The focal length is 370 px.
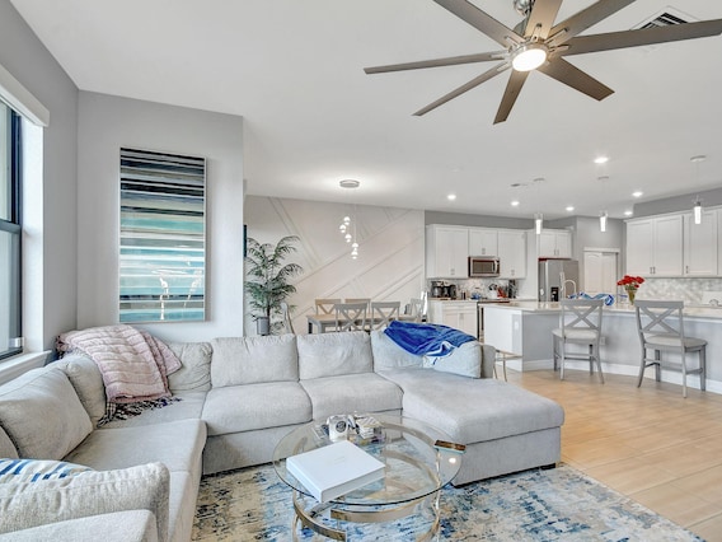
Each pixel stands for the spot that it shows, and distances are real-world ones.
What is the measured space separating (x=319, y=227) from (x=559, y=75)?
16.7 feet

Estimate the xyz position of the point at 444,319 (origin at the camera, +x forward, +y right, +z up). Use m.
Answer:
(7.21, 1.61, -0.95)

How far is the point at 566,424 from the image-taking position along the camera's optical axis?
3162 millimetres

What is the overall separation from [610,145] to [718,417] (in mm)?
2762

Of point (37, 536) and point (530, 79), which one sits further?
point (530, 79)

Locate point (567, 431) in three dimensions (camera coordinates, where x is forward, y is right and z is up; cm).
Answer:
(301, 167, -130)

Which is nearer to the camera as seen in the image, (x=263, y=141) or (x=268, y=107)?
(x=268, y=107)

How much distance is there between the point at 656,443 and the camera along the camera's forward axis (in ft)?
9.12

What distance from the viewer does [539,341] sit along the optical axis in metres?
5.06

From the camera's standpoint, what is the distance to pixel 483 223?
8.12 m

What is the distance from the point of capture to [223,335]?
336 cm

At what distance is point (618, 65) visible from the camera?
2.48 metres

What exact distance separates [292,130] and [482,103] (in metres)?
1.74

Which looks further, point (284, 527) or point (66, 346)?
point (66, 346)

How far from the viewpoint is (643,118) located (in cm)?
328

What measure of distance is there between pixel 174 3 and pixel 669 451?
4.22 meters

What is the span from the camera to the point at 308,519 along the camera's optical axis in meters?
1.54

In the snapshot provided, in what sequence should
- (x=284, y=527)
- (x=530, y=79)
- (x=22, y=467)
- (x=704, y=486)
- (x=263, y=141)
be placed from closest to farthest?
(x=22, y=467) < (x=284, y=527) < (x=704, y=486) < (x=530, y=79) < (x=263, y=141)

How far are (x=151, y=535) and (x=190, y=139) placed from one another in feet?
10.2

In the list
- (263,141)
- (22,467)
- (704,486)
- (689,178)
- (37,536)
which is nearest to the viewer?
(37,536)

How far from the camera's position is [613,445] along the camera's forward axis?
2.74 metres

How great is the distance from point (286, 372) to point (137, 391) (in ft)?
3.36

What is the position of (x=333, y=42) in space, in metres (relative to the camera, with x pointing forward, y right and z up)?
(2.28, -0.17, 1.39)
